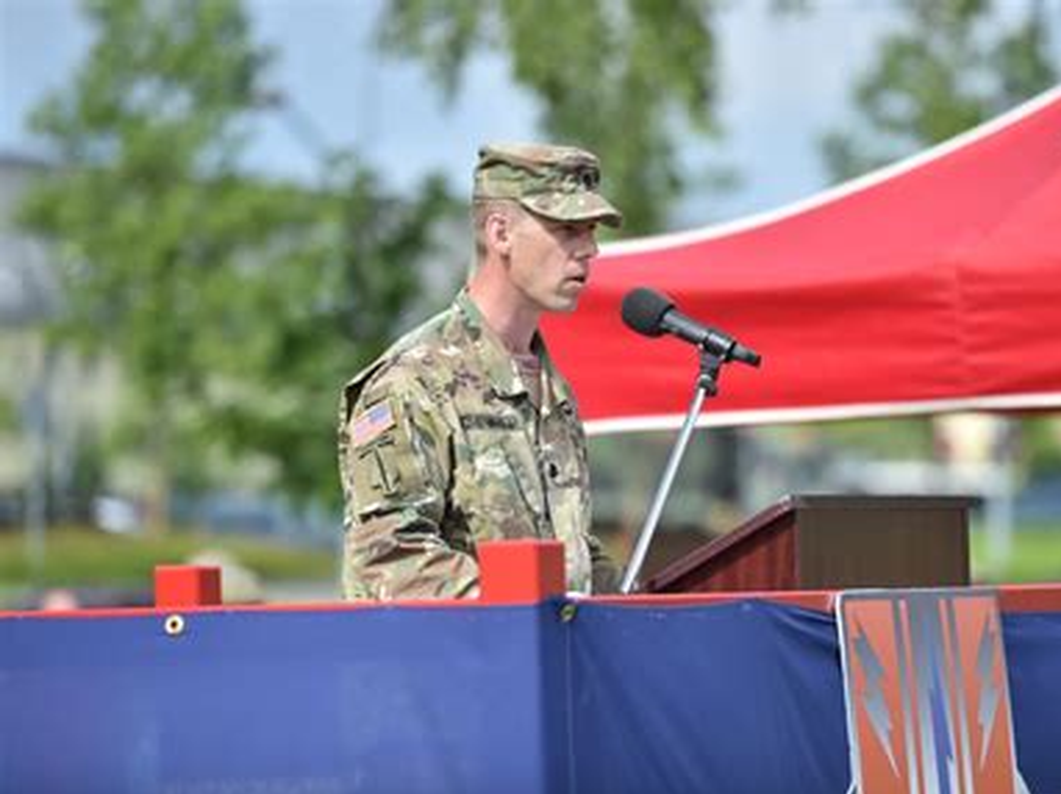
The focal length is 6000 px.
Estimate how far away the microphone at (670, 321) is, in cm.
1114.8
